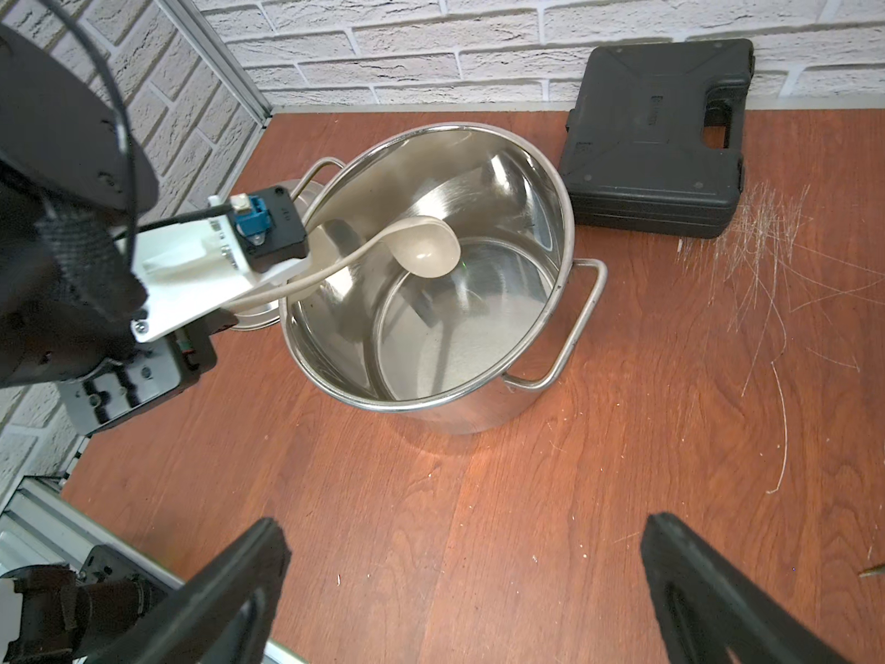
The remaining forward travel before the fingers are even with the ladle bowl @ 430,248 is 39 centimetres.
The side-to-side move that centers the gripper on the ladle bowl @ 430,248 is 5 centimetres left.
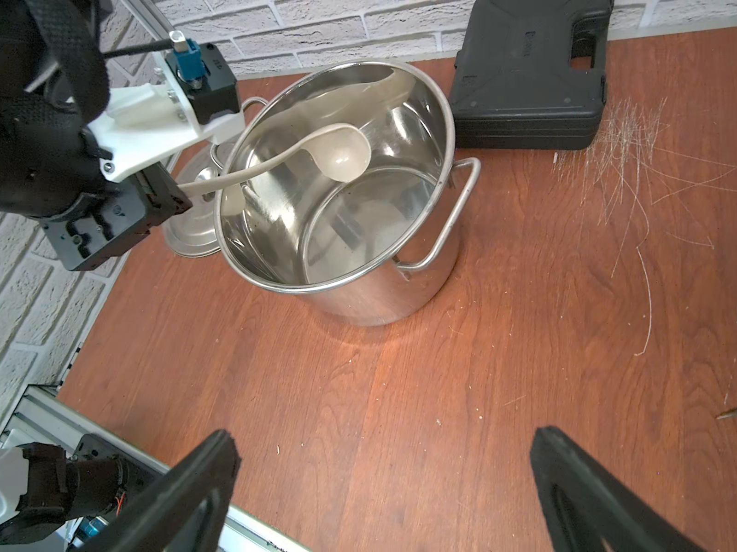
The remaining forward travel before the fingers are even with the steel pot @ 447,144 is 23 centimetres.
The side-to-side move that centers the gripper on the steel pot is 5 centimetres right.
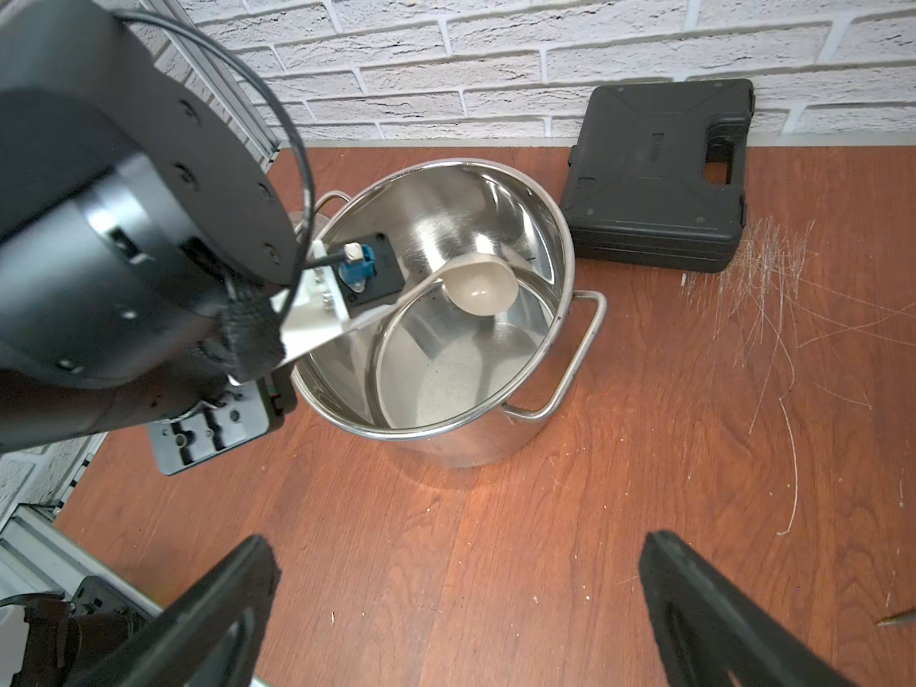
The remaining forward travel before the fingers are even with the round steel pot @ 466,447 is 20 centimetres.
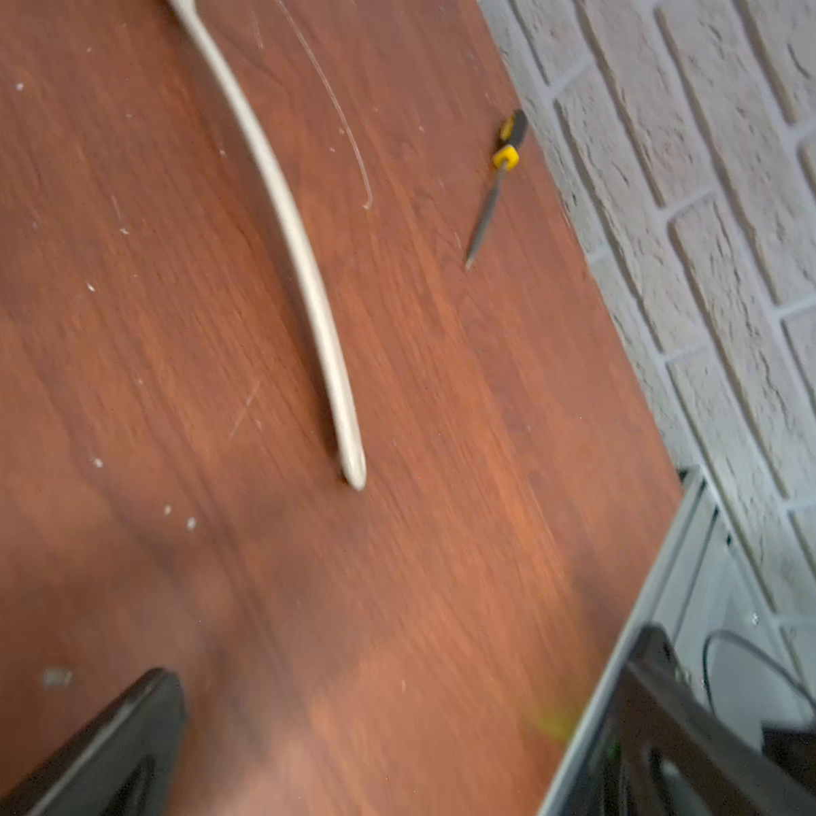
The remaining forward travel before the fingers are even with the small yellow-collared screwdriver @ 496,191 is 27 centimetres.
